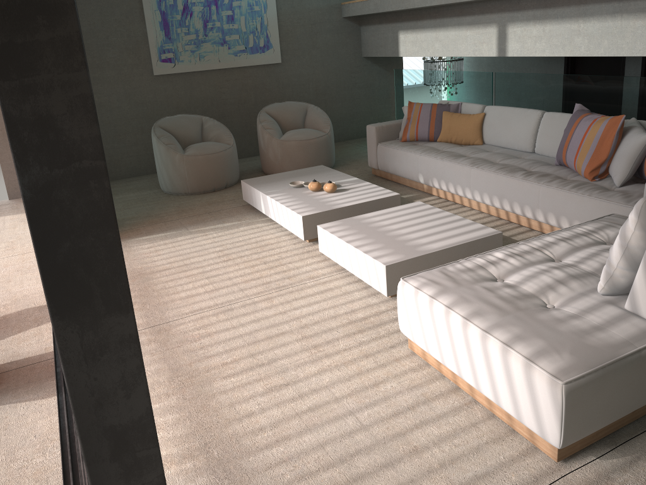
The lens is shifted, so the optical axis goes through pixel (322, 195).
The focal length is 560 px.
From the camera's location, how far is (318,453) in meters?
2.17

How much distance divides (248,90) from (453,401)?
5.86m

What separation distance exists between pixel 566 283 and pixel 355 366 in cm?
106

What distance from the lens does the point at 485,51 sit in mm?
5973

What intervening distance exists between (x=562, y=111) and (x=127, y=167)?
5.16 meters

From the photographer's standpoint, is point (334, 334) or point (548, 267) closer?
point (548, 267)

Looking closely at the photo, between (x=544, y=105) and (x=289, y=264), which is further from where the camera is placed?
(x=544, y=105)

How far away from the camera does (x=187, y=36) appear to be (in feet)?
23.0

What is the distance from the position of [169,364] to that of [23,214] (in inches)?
154

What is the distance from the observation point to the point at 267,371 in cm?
273

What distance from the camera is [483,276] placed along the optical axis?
8.76 ft

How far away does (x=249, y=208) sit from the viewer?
540cm

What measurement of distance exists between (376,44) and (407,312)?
5.81 metres

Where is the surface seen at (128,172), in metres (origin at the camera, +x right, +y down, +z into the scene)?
(-2.47, -0.29, 7.08)

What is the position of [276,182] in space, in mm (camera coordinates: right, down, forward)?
(-447, -128, 5304)

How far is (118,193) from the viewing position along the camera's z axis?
6362mm

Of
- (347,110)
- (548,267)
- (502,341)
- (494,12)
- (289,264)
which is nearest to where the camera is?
(502,341)

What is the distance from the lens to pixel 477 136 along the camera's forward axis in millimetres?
5527

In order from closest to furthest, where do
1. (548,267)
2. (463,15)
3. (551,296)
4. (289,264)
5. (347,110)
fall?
(551,296) < (548,267) < (289,264) < (463,15) < (347,110)

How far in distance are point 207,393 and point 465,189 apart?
300 centimetres

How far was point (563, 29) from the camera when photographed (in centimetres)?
505

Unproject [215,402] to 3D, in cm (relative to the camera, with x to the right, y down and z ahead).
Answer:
(-49, 94, 253)
